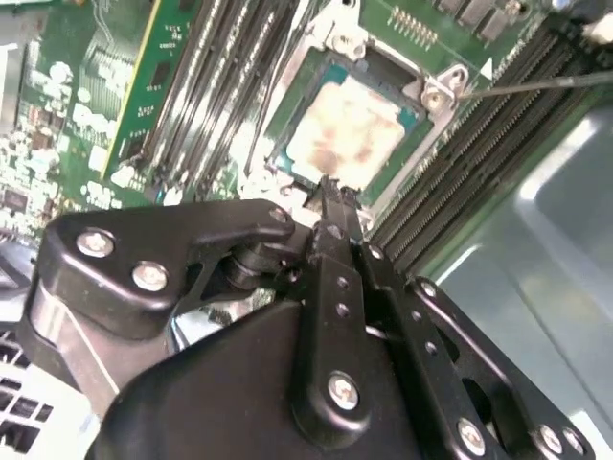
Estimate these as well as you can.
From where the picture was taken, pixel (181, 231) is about 9cm away.
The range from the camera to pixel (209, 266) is 10cm.
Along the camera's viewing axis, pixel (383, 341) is 9cm out.
